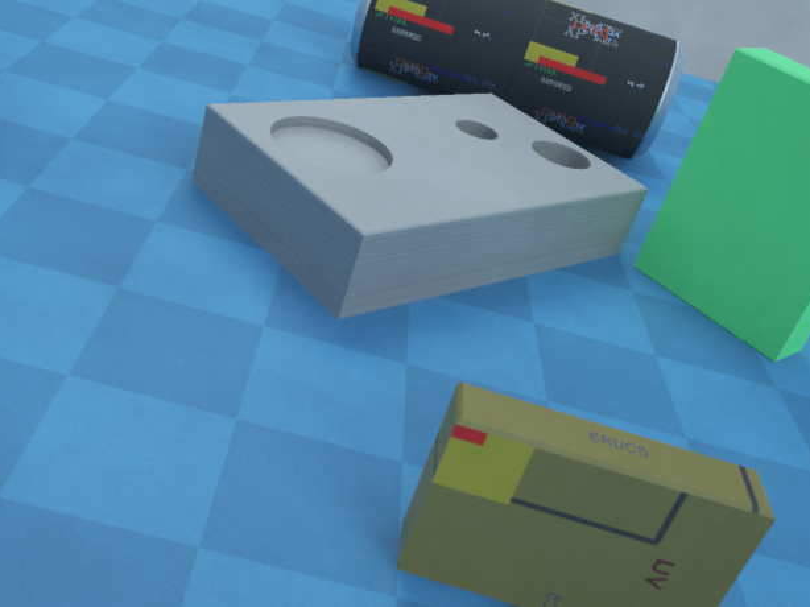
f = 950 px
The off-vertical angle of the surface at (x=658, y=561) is 0°.
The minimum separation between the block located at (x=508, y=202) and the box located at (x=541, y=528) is 70 mm.
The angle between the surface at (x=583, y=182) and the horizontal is 0°.
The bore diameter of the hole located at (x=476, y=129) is 15 mm.
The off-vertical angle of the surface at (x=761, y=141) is 0°.
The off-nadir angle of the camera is 60°.
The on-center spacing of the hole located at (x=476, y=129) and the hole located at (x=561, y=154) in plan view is 30 mm.
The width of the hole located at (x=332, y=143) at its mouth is 37 mm.
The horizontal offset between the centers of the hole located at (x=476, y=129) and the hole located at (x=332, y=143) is 65 mm.
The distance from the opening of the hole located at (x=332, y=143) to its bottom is 4 mm.
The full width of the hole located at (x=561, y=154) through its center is 21 mm.
